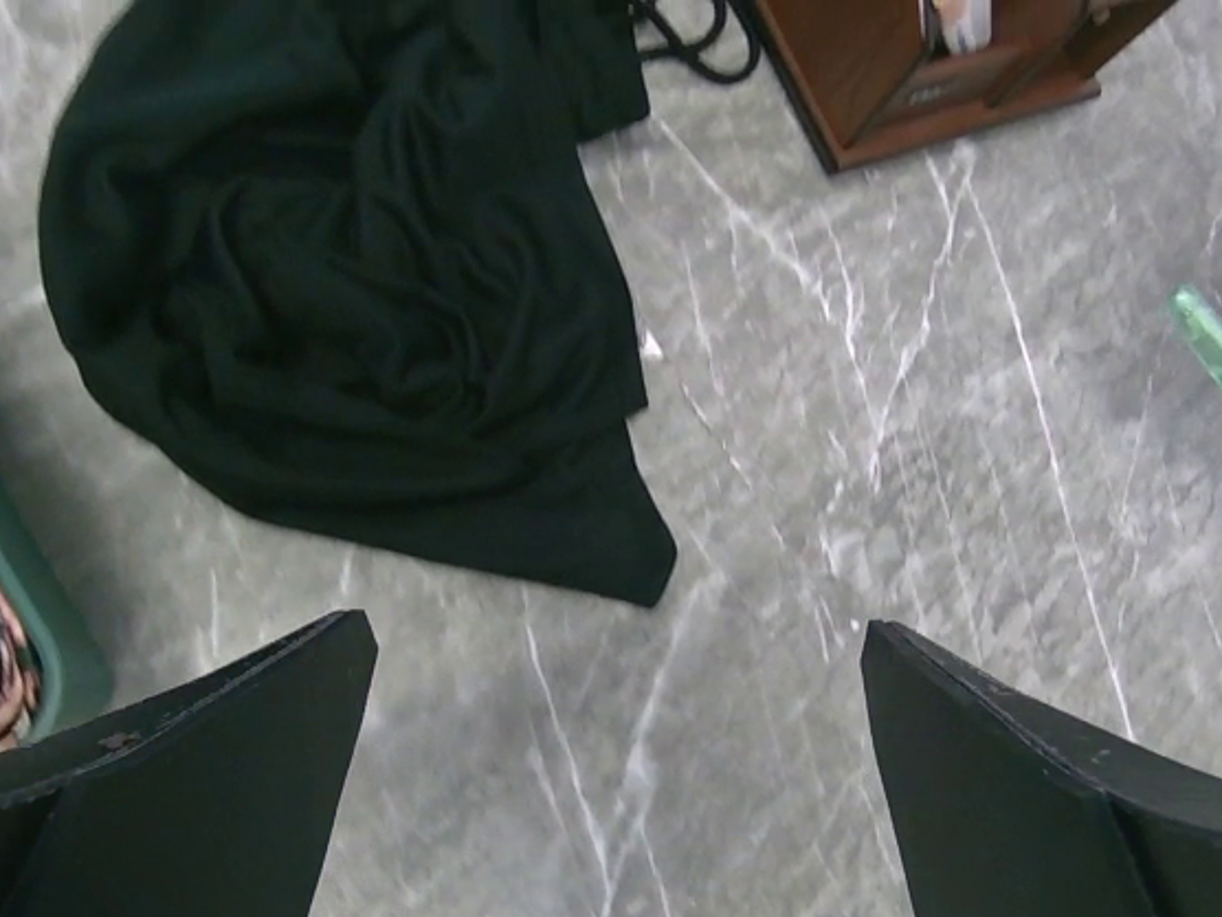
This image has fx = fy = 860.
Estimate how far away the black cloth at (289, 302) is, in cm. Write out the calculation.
True size: about 20.9 cm
Opposite edges: (49, 302), (629, 302)
Size in the image = 629 - 49 = 580 px
Depth = focal length * true size / size in the image = 860 * 20.9 / 580 = 31.0 cm
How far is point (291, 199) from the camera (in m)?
0.327
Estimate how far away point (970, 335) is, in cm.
45.5
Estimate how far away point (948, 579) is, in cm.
42.2
